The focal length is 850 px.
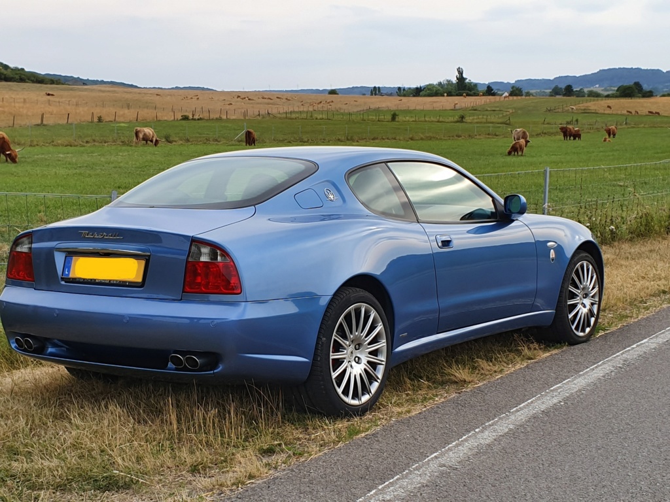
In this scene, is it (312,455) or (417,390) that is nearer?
(312,455)

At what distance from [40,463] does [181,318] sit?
0.89 m

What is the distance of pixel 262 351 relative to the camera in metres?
4.19

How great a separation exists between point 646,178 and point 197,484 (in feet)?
88.7

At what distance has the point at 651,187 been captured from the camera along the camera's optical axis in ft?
79.5

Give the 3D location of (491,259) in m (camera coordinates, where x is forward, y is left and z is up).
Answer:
(5.68, -1.04, -0.06)

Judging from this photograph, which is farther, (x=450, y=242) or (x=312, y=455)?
(x=450, y=242)

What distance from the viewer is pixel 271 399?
15.5 feet

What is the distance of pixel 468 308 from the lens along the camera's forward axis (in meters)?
5.52

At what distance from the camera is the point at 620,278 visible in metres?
9.09

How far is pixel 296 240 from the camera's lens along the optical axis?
4.42m

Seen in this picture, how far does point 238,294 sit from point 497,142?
2276 inches

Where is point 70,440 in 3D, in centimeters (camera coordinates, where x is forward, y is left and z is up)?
(407, 126, -91)

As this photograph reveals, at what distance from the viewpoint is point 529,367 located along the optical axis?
231 inches

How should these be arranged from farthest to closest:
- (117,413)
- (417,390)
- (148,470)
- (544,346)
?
(544,346) → (417,390) → (117,413) → (148,470)

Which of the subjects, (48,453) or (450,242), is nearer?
(48,453)

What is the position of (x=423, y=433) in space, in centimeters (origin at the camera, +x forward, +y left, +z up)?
(442, -46, -95)

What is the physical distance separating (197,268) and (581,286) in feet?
11.9

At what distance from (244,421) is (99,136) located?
5533cm

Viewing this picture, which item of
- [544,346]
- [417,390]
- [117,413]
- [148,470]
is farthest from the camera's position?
[544,346]

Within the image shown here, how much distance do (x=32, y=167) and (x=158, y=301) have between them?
3119cm

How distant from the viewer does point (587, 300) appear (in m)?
6.73

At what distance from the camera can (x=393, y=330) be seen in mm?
4953
